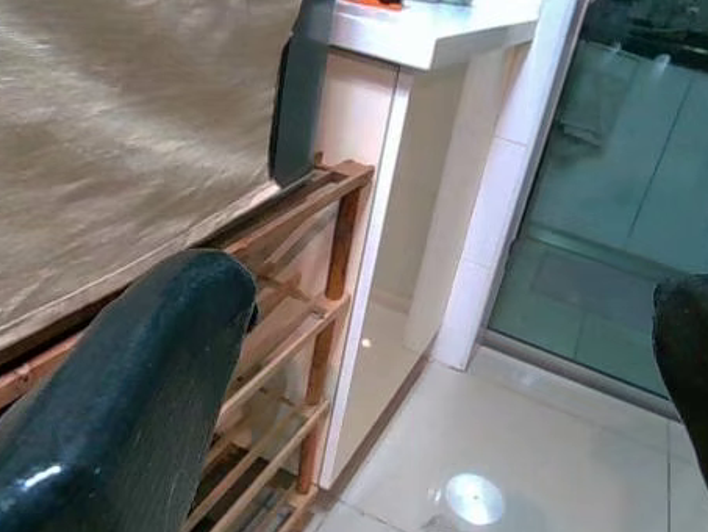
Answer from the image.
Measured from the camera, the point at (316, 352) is 0.837 meters away.
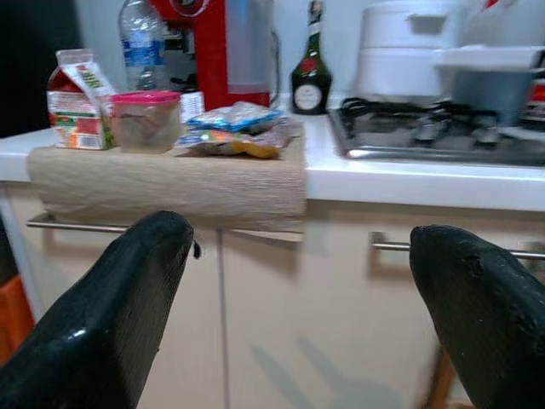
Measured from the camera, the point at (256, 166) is 0.387 meters away.
